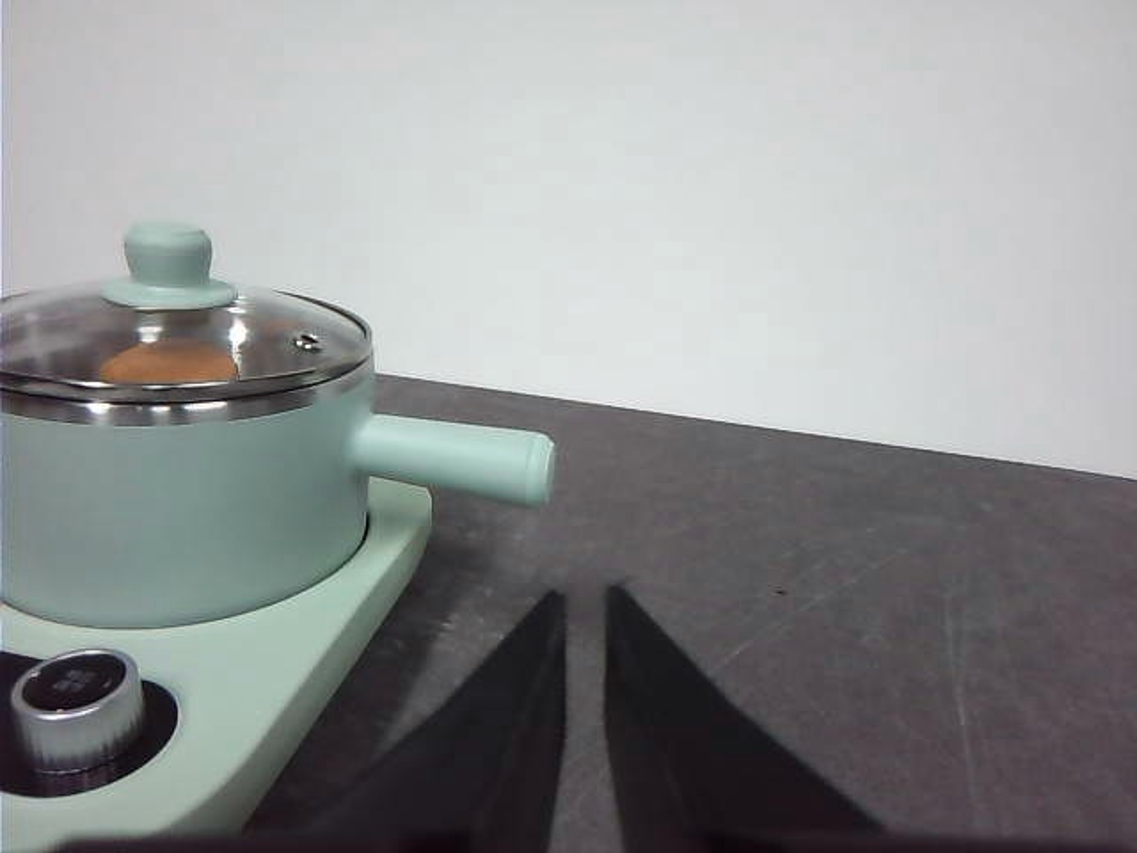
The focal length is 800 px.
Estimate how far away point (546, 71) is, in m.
0.67
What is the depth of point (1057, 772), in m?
0.35
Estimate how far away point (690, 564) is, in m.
0.49
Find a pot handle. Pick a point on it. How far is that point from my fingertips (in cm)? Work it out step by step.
Where the fingertips would meet: at (589, 616), depth ~ 12.3 cm
Pot handle: at (453, 459), depth ~ 32.4 cm
Ahead = object depth - fingertip depth = 32.4 - 12.3 = 20.1 cm
Right of the fingertips ~ -5.3 cm
Down from the fingertips ~ -1.5 cm
Total distance = sqrt(ahead**2 + right**2 + down**2) = sqrt(20.1**2 + (-5.3)**2 + (-1.5)**2) = 20.8 cm
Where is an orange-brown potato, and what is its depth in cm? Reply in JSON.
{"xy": [169, 365], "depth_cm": 27.7}
